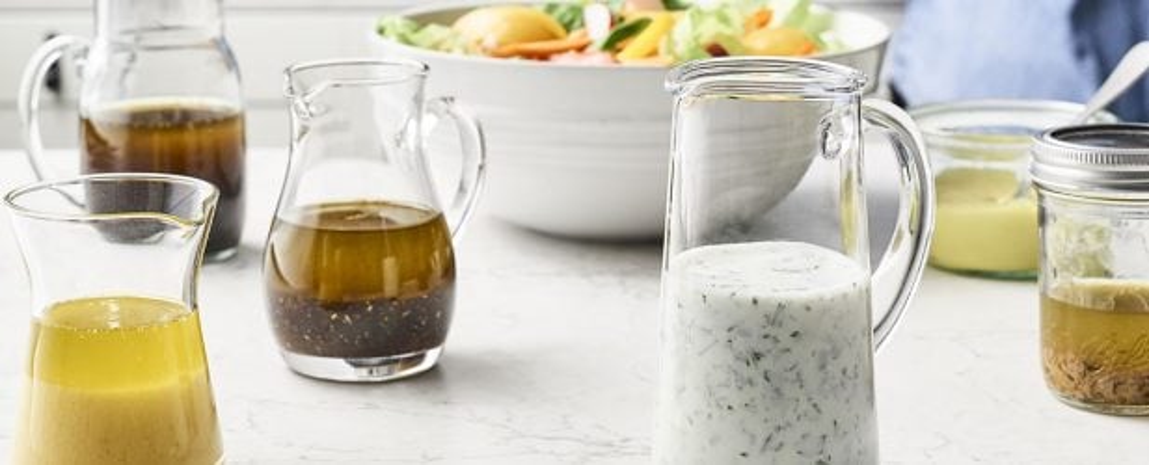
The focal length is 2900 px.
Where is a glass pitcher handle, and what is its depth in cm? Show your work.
Position in the image: (909, 216)
Opposite edges: (879, 346), (904, 112)
Span in pixels = √((904 - 879)² + (346 - 112)²) = 235 px
Physical span ≈ 8.8 cm
Depth = focal length · physical span / span in pixels = 2900 · 8.8 / 235 = 108.6 cm
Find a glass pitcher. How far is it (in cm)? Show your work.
Position in the image: (364, 224)
Opposite edges: (356, 380), (375, 60)
Span in pixels = √((375 - 356)² + (380 - 60)²) = 321 px
Physical span ≈ 12.8 cm
Depth = focal length · physical span / span in pixels = 2900 · 12.8 / 321 = 115.6 cm
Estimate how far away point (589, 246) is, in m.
1.38
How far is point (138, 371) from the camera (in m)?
1.02
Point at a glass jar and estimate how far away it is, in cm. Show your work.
Position in the image: (987, 183)
Opposite edges: (980, 274), (993, 101)
Span in pixels = √((993 - 980)² + (274 - 101)²) = 173 px
Physical span ≈ 7.9 cm
Depth = focal length · physical span / span in pixels = 2900 · 7.9 / 173 = 132.4 cm
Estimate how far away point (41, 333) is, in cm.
102.9
